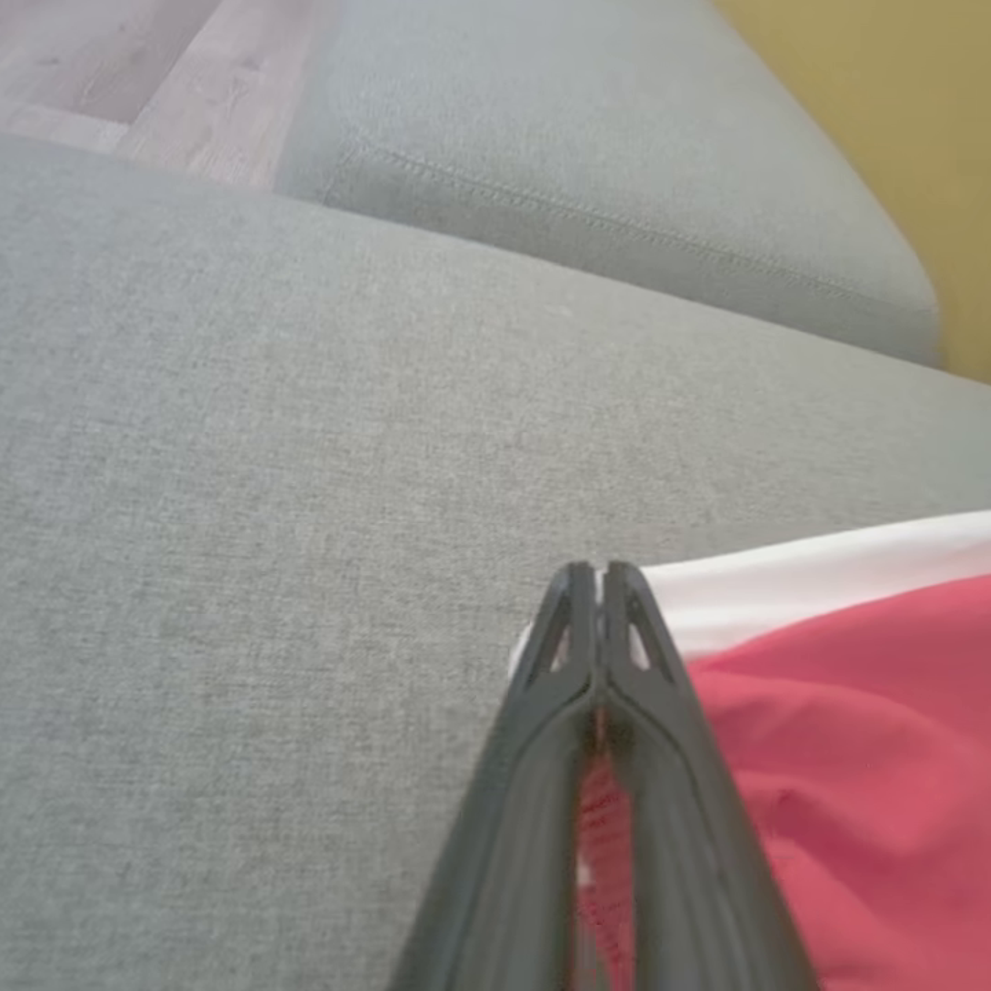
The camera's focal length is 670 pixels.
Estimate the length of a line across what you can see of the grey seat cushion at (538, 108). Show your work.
Real size ≈ 50.2 cm
Endpoints: (325, 52), (872, 196)
Apparent size = √((872 - 325)² + (196 - 52)²) = 566 px
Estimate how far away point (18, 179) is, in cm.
23.7
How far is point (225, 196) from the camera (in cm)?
27.2
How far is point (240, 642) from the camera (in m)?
0.151
